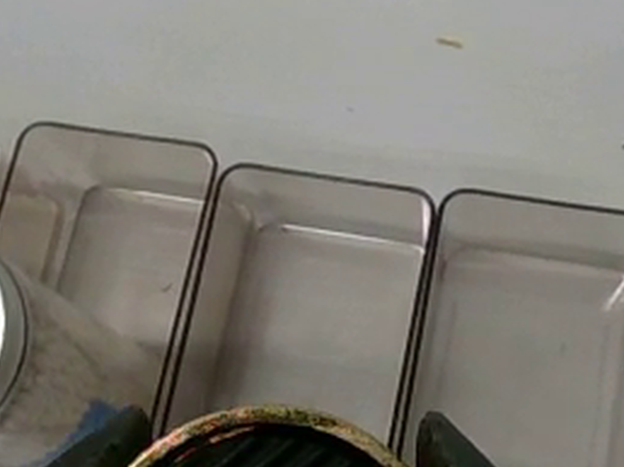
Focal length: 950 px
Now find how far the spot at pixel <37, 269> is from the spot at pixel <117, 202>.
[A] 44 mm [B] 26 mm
[A] 44 mm

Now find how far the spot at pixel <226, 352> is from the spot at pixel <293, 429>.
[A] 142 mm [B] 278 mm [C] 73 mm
[B] 278 mm

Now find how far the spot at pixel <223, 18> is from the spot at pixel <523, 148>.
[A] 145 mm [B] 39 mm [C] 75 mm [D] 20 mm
[A] 145 mm

